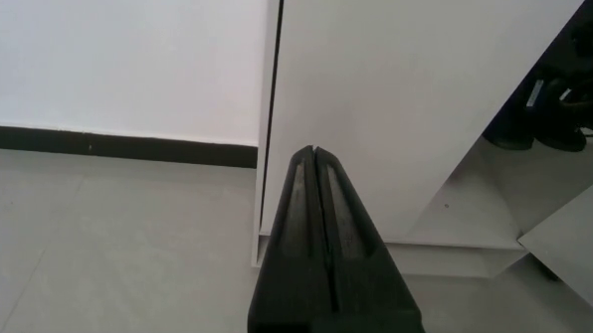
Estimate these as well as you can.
Operator: distance from camera to pixel [109, 163] in millimetres? Leave out the unit.
Robot: 725
Operator: I want to know how far the pale grey tiled floor at [100, 249] is from the camera. I need it in millimetres. Leave out the unit.
Robot: 612
Operator: What is the distance between the camera and pixel [79, 110] in millimetres? Leave out the unit.
Robot: 657
Operator: Depth estimate for pixel [531, 172], please. I need it in millimetres. Leave out the unit.
Robot: 599
Operator: Give the depth of pixel [371, 49] relative to the camera. I need it in millimetres. Leave out the unit.
Robot: 297
Operator: Please tell me the depth of pixel [27, 264] as seen from the camera. I need it in millimetres. Leave out the unit.
Robot: 577
Operator: Work out how far pixel [27, 264] is from the pale grey tiled floor at [100, 249]. I need it in millimetres. Leave out the unit.
Robot: 127
Operator: Range to pixel [44, 243] in millimetres? Leave out the unit.
Robot: 604
